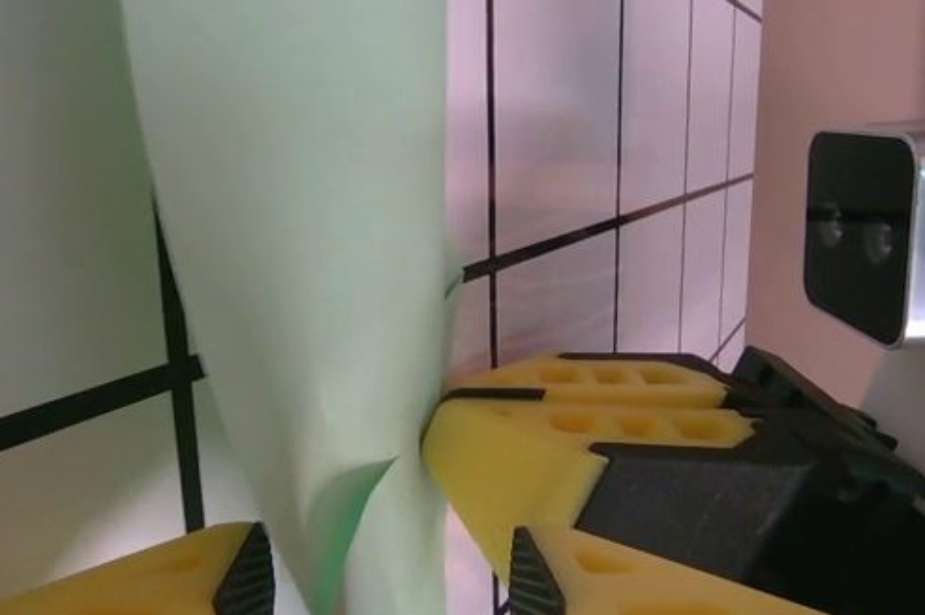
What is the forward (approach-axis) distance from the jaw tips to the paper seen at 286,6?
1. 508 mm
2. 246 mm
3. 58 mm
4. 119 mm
3.
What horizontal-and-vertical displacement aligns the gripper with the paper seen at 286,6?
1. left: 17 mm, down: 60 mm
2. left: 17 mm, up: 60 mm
2.
